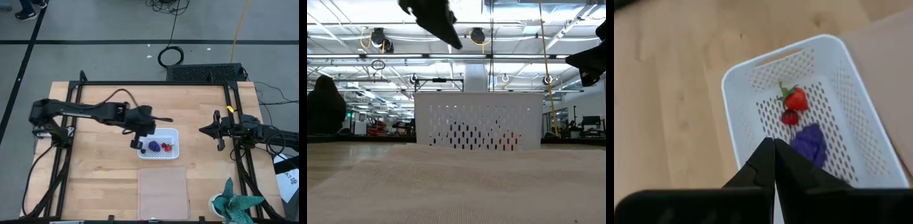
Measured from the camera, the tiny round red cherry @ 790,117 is 0.278 meters away.
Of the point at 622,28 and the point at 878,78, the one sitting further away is the point at 622,28.
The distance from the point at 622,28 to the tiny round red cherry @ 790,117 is 0.395 meters.
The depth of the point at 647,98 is 0.349 meters.
